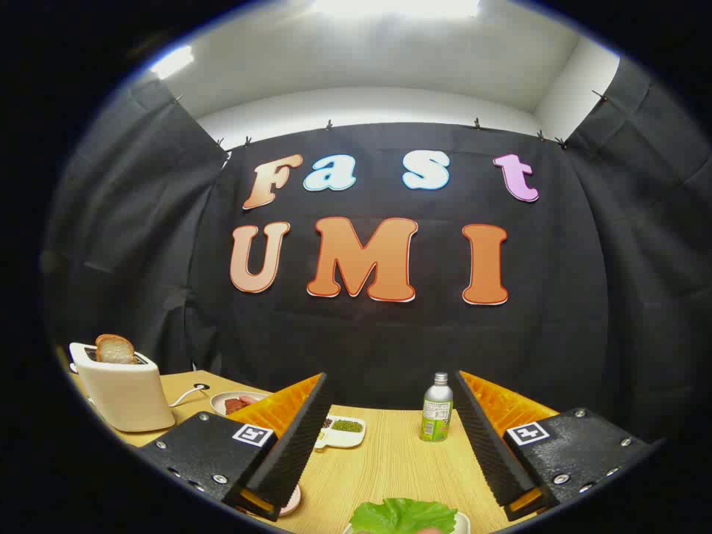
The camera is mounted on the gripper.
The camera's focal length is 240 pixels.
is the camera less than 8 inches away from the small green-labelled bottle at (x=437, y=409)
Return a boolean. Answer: false
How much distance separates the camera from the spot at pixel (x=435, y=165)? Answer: 89.5 centimeters
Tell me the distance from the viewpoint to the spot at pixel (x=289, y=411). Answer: 9.4 centimeters
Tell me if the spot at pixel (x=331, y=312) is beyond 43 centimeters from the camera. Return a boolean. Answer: true
